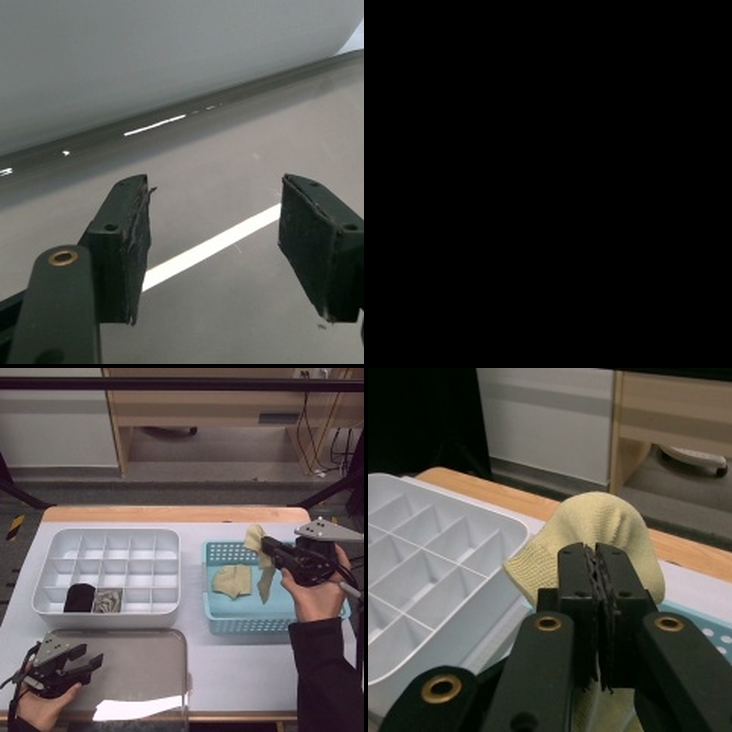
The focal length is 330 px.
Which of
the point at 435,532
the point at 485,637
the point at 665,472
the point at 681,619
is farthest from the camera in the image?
the point at 665,472

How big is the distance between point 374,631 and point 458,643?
12.3 centimetres

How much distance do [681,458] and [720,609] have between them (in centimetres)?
162.1

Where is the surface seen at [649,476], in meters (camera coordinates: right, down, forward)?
(0.551, -0.407, 1.802)

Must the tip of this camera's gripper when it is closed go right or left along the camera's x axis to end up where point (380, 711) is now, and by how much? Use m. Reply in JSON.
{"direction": "left", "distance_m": 0.157}

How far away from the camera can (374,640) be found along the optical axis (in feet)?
1.011

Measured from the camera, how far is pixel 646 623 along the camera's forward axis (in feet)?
0.226

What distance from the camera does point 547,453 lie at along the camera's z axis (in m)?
1.691

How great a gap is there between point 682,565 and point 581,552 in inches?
15.76

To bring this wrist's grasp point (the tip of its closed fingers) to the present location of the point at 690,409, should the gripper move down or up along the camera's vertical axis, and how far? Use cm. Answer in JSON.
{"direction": "up", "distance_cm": 55.8}

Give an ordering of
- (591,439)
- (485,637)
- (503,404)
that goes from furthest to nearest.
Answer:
(503,404) > (591,439) > (485,637)

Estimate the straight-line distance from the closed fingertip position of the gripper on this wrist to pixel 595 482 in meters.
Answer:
1.599

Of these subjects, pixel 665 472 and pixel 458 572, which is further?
pixel 665 472

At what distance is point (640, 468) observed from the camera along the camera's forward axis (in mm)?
1877

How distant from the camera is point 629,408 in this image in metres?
1.387

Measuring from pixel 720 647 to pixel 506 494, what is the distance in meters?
0.462

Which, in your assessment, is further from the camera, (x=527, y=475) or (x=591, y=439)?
(x=527, y=475)

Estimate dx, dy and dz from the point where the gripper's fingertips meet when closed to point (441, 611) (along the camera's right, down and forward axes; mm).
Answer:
(-132, 61, 255)

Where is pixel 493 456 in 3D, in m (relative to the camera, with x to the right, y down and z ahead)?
(-0.321, -0.531, 1.887)

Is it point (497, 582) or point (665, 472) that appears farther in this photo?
point (665, 472)

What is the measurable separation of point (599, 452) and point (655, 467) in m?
0.501

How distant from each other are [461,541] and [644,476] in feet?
5.077

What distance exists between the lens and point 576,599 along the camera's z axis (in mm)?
77

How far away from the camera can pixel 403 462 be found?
1422 mm

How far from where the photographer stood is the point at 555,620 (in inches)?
2.78

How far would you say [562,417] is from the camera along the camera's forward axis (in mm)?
1524

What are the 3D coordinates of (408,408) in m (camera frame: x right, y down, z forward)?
(-0.576, -0.579, 1.357)
